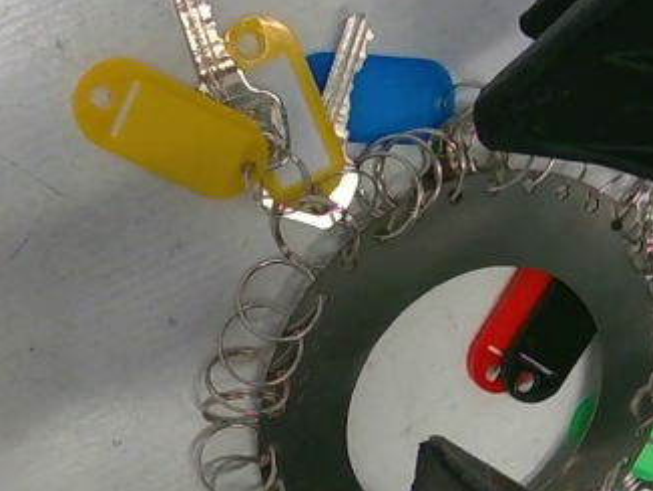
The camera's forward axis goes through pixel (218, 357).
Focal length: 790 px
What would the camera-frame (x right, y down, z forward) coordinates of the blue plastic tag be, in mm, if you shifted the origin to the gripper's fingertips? (53, -85, 56)
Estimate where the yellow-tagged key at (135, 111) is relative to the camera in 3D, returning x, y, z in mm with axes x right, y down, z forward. (-20, -58, 187)
